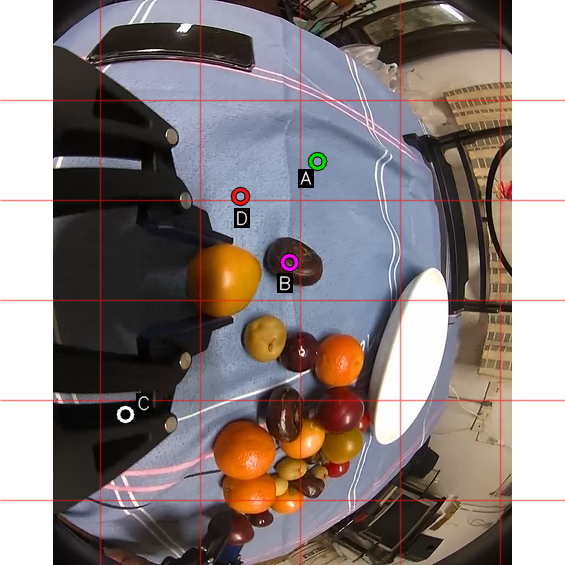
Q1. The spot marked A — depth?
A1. ~6.5in.

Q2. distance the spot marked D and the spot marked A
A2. ~3.2in.

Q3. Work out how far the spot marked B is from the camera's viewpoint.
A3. ~5.1in.

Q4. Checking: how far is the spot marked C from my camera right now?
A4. ~1.9in.

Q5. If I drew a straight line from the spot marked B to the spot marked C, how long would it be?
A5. ~4.5in.

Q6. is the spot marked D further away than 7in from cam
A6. No.

